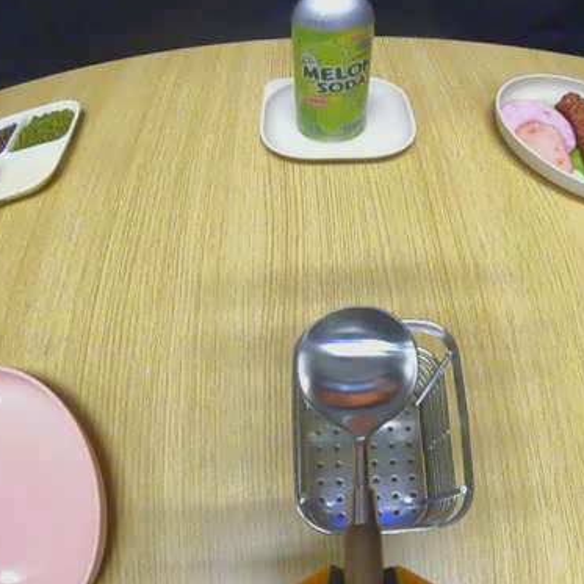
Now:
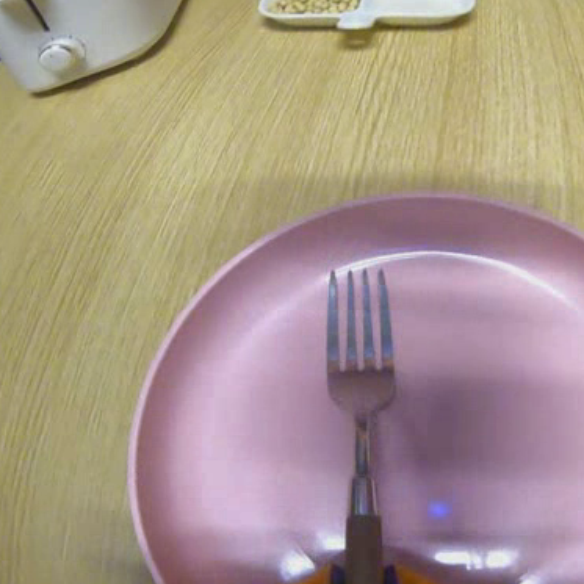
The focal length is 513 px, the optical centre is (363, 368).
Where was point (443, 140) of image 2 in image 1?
[9, 305]
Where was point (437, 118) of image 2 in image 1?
[10, 287]
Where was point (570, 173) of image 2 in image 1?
[74, 315]
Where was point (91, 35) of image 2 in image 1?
out of view
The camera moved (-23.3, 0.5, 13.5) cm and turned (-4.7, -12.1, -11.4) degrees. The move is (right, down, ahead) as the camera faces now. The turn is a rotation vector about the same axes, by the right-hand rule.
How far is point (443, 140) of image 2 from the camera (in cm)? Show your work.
Same point in image 1: (9, 305)
Lens distortion: too large to triangulate
Depth by eye ~ 24.9 cm
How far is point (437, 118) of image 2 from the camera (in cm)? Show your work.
Same point in image 1: (10, 287)
Lens distortion: too large to triangulate
Depth by eye ~ 25.6 cm
